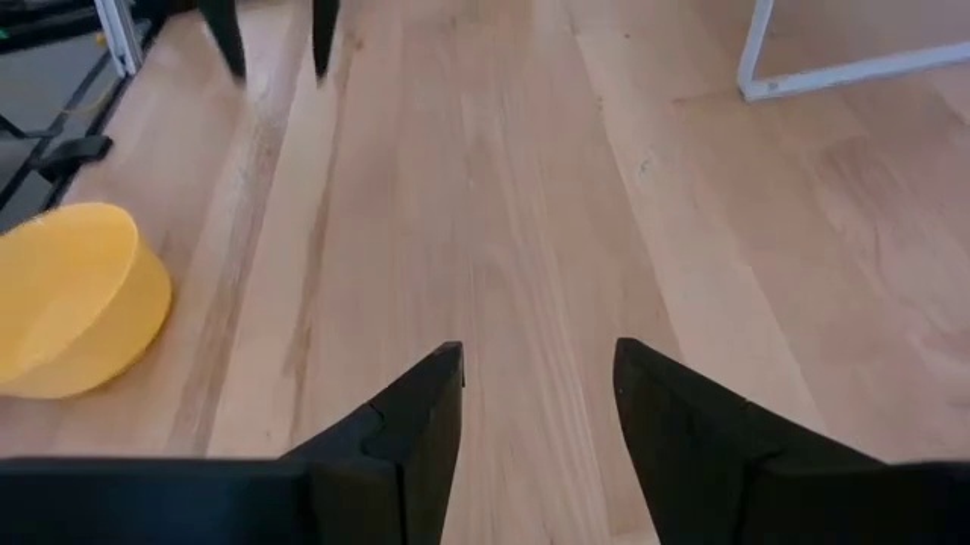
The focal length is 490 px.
Q1. need to line the fingers up with the yellow bowl seen at (85, 285), which way, left or right?
A1. Left.

Q2. Approach-axis distance from fingertips to the yellow bowl seen at (85, 285), please. I need it in centimeters.
A2. 19.7 centimetres.

